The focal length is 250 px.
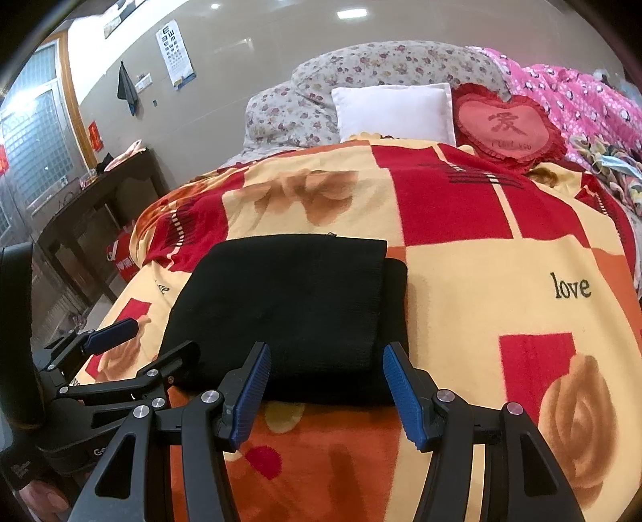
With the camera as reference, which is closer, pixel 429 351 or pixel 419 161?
pixel 429 351

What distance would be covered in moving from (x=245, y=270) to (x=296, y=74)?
0.98 meters

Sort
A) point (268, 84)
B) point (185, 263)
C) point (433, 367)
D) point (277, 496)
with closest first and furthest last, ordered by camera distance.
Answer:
point (277, 496), point (433, 367), point (185, 263), point (268, 84)

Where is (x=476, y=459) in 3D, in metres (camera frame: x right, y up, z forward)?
(0.104, -0.117, 0.111)

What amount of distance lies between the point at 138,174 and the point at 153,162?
0.15m

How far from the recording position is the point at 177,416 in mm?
67

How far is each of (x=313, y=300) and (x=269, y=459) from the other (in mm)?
125

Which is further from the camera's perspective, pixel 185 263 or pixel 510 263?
pixel 185 263

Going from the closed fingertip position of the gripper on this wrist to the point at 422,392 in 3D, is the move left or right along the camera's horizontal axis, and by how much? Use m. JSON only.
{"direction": "right", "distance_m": 0.035}

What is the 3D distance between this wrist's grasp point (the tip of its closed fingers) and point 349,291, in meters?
0.06

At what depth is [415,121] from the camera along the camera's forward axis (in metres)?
0.60

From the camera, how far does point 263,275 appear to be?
0.675ft

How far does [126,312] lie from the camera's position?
313 millimetres

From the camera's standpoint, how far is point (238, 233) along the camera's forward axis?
0.34 m

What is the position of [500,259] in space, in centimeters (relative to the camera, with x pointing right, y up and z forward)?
(17.7, 2.5, 19.8)

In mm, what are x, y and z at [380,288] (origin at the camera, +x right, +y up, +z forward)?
(41, -2, 173)

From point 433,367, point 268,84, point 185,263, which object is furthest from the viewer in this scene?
point 268,84

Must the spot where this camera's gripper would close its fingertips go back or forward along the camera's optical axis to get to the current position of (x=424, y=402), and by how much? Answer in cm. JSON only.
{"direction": "back", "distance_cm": 5.6}

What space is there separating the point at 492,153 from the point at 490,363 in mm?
740

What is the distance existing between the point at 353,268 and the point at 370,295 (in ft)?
0.09

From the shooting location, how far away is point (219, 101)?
3.293 feet

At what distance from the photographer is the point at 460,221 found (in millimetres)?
229

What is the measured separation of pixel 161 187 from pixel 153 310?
66.74 inches

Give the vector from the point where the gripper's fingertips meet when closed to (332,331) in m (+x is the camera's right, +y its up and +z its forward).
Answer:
(0.005, 0.006, 0.031)

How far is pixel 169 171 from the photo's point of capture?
54.12 inches

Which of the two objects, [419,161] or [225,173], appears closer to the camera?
[419,161]

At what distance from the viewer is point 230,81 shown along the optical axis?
918mm
